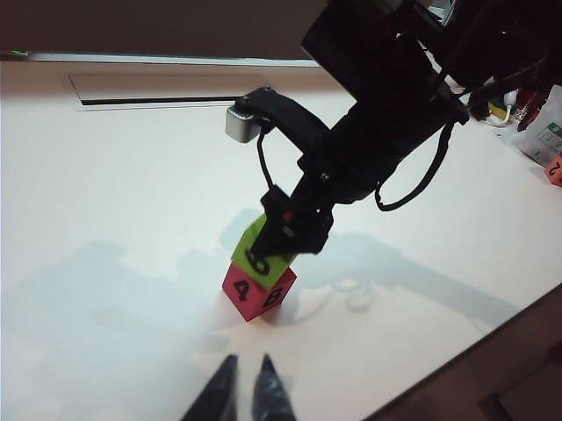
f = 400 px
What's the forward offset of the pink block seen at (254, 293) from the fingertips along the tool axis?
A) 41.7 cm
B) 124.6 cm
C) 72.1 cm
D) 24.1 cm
D)
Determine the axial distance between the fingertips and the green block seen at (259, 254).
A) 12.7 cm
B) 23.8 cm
B)
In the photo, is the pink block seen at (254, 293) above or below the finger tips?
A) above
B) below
A)
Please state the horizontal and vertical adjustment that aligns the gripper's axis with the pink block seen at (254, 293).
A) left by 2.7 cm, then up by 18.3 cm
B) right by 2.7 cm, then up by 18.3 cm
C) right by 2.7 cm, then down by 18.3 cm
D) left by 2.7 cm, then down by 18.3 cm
D)
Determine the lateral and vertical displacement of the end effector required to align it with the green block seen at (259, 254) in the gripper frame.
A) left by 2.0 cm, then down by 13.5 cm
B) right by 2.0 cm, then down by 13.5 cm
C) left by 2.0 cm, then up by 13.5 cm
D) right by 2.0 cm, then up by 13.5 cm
A)
